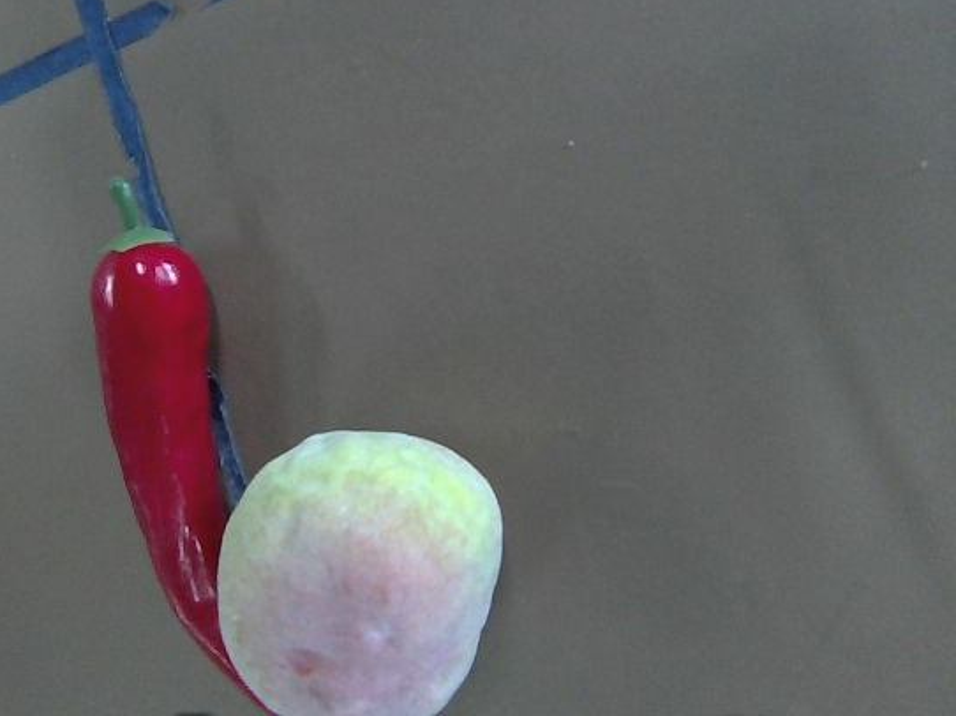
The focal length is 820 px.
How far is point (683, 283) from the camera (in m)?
0.23
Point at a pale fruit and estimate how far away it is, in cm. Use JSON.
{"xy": [362, 556], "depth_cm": 19.0}
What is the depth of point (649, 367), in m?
0.23
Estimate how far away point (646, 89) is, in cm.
22.8
